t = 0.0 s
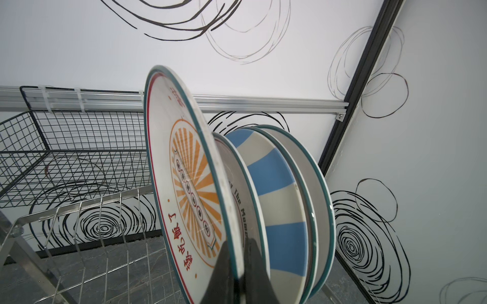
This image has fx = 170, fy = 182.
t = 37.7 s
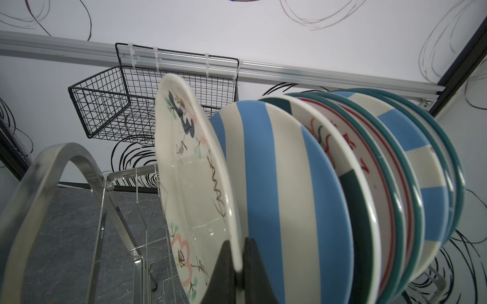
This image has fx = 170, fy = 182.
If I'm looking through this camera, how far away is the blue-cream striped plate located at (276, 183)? 13.1 cm
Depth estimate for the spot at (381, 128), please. 11.8 cm
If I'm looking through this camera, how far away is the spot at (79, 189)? 57.4 cm
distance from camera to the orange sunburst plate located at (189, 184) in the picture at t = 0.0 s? 15.7 cm
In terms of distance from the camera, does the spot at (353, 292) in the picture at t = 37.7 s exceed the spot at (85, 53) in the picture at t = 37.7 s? no
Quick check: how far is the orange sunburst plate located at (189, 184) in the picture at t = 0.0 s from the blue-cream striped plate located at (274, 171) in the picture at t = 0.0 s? 8.0 cm
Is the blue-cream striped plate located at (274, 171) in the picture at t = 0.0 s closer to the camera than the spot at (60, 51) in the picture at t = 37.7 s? yes
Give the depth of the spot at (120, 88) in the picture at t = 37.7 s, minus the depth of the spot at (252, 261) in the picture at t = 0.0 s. 32.3 cm
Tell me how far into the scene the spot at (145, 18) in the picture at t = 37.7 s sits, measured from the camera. 35.6 cm
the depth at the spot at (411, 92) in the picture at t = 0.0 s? 41.3 cm
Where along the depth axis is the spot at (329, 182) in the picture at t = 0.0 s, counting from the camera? 66.0 cm
